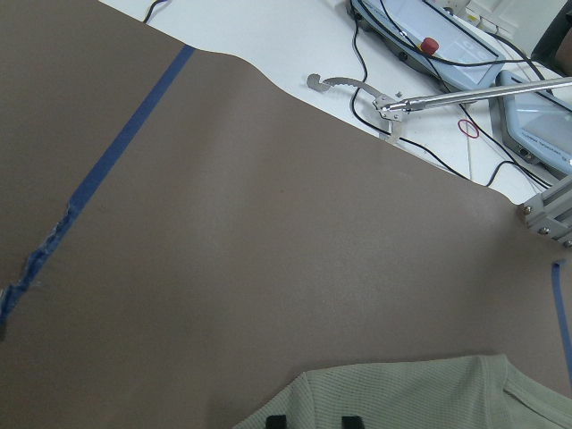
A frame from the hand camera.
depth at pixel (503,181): 64.8 cm
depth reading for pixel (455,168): 62.0 cm
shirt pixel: (403,394)
